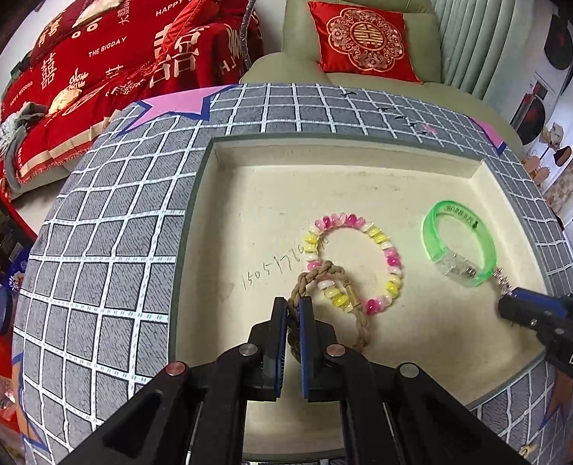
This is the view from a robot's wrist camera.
The camera sees the spot at pixel (175,121) at a depth of 10.2 inches.
The camera sees the spot at pixel (265,209) at a depth of 6.8 inches.
The camera sees the spot at pixel (413,236) at a depth of 6.4 inches.
The camera sees the spot at pixel (486,262) at a depth of 5.8 inches.
The camera sees the spot at pixel (373,117) at a depth of 10.6 inches.
The camera sees the spot at pixel (470,325) at a depth of 4.8 inches.
From the viewpoint of this photo, the spot at pixel (413,268) is 5.8 inches away.
A straight line from the spot at pixel (413,268) to the spot at pixel (265,209) would be 4.6 inches long.
